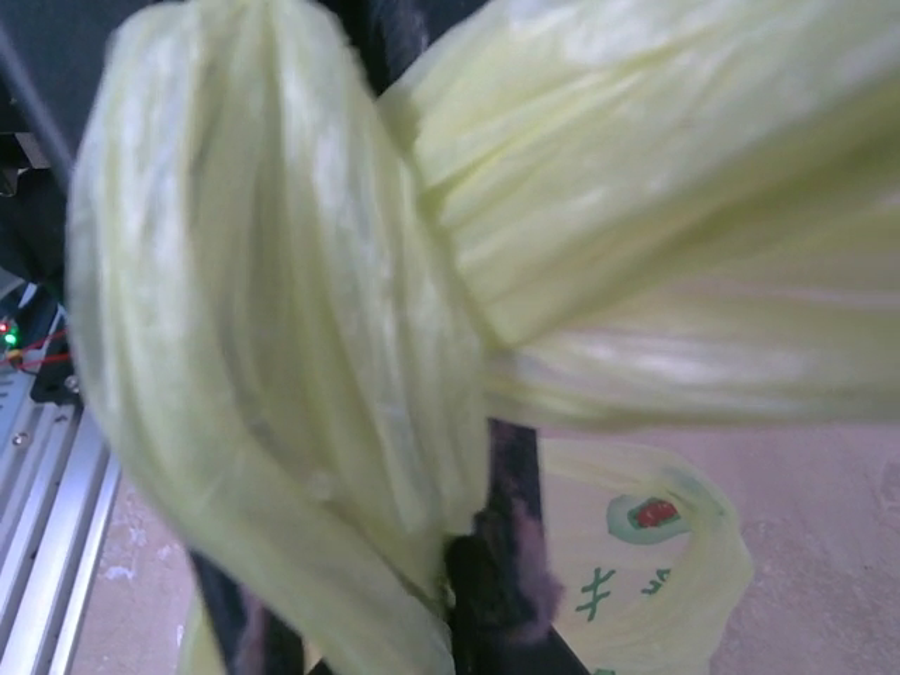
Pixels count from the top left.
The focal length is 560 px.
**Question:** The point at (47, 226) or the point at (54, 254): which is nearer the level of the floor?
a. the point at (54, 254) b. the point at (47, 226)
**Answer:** a. the point at (54, 254)

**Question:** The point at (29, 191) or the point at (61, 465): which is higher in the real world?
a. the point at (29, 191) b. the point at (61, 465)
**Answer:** a. the point at (29, 191)

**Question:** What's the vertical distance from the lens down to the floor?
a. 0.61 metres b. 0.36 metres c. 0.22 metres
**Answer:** b. 0.36 metres

